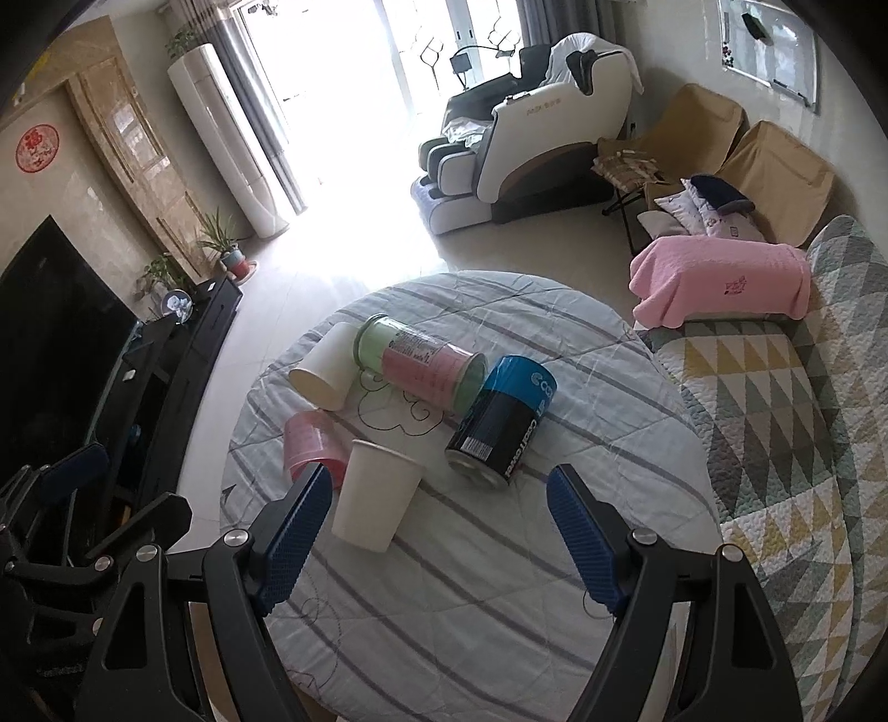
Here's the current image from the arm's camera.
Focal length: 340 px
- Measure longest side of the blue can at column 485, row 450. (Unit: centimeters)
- 11.5 cm.
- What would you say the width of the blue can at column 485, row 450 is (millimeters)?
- 58 mm.
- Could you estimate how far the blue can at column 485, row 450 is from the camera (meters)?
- 0.264 m.
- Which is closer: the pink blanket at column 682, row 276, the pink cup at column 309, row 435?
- The pink cup.
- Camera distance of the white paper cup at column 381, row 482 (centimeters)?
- 26.8 cm.
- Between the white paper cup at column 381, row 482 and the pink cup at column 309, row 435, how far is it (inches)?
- 3.6 in.
